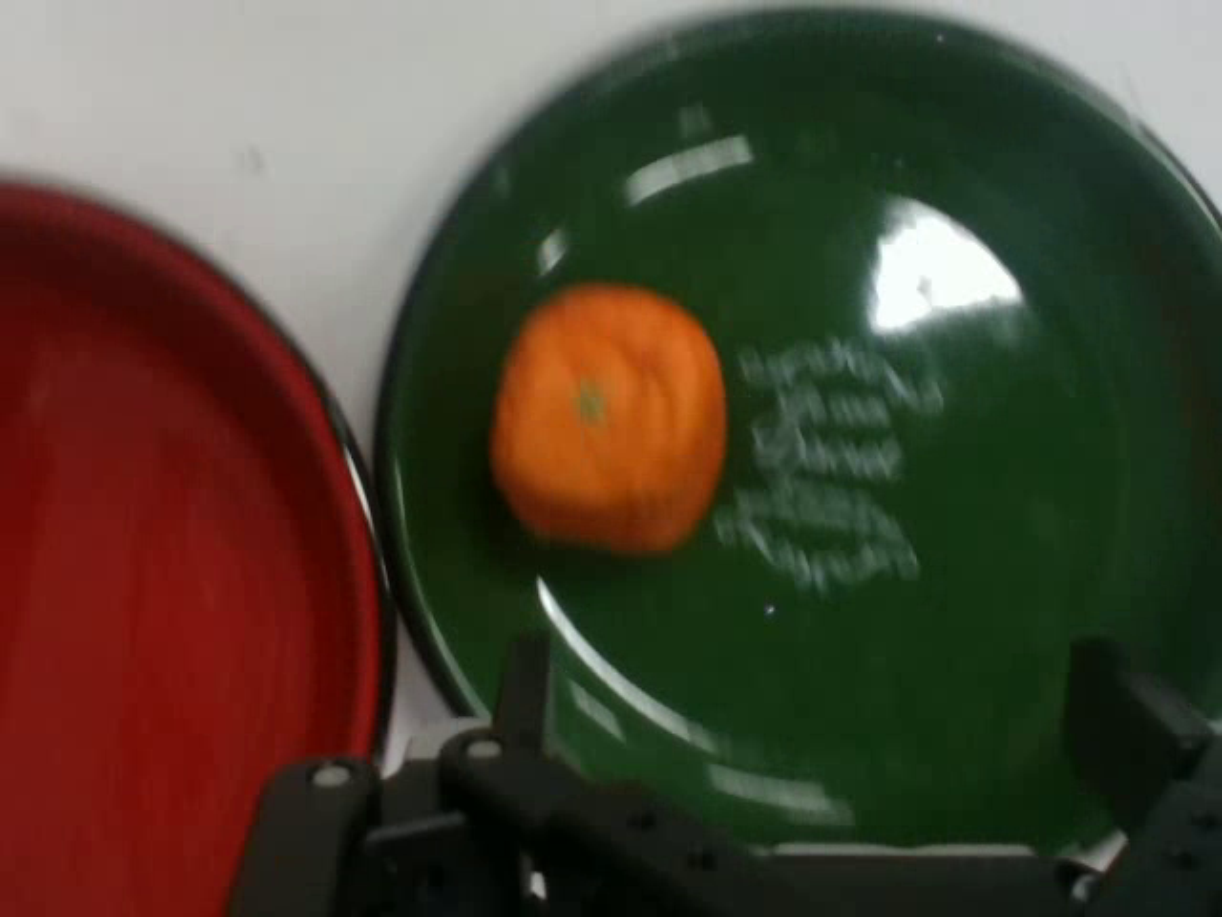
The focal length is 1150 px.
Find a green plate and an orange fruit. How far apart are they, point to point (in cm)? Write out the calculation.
Green plate: pixel (1032, 610), depth ≈ 30.4 cm
Orange fruit: pixel (611, 419), depth ≈ 26.6 cm
Gap in the image plane ≈ 12.0 cm
Depth gap = 30.4 - 26.6 = 3.8 cm
Total distance = sqrt(gap in the image plane^2 + depth gap^2) = sqrt(12.0^2 + 3.8^2) = 12.6 cm
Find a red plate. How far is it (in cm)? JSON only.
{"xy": [174, 631], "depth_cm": 31.3}
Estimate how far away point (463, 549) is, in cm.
30.3
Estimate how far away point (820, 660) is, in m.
0.30
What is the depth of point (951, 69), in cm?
30.8
